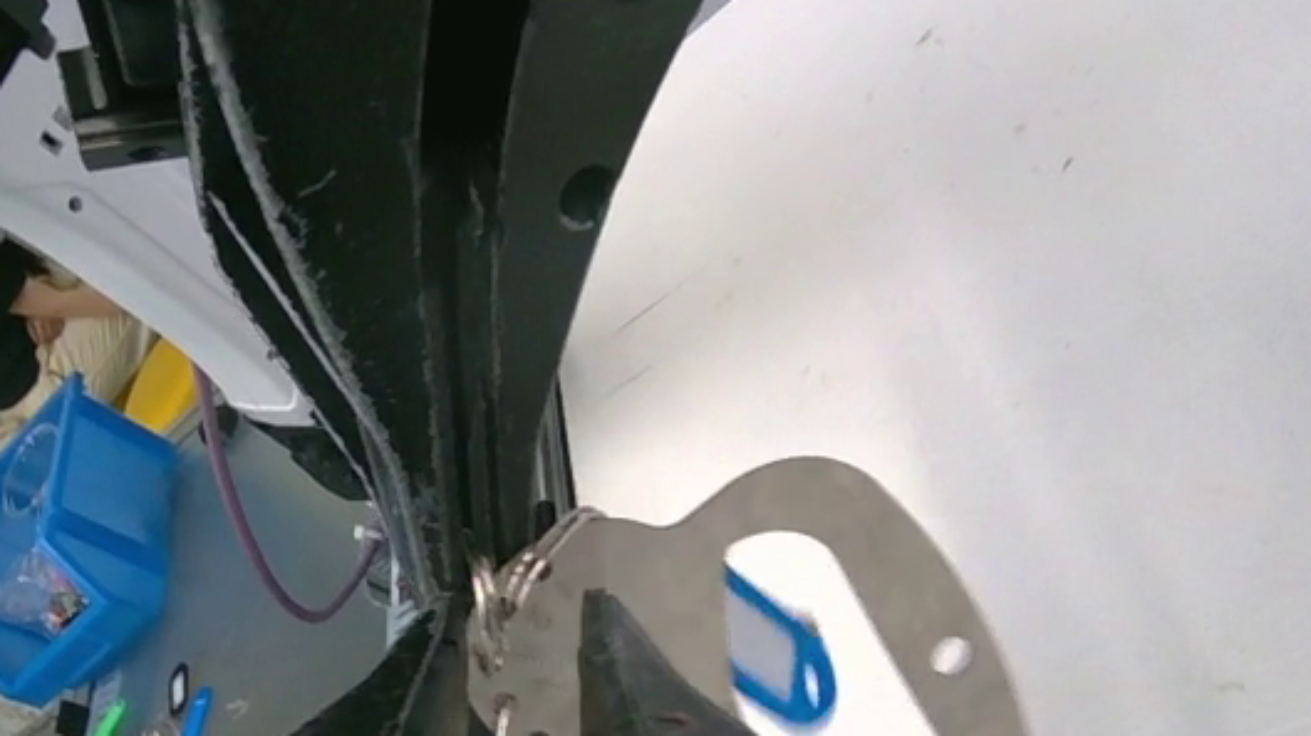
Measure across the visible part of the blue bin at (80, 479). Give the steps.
True size ≈ 25.6 cm
Edge pixels: (35, 704), (107, 408)
Apparent size = √((107 - 35)² + (704 - 408)²) = 305 px
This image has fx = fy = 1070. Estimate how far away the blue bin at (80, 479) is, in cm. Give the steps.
Distance = focal length × true size / apparent size = 1070 × 25.6 / 305 = 89.8 cm
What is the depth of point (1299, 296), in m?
0.349
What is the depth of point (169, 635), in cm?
82.6
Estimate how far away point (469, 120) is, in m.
0.121
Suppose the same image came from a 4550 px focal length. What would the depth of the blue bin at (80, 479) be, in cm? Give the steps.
Distance = focal length × true size / apparent size = 4550 × 25.6 / 305 = 381.9 cm
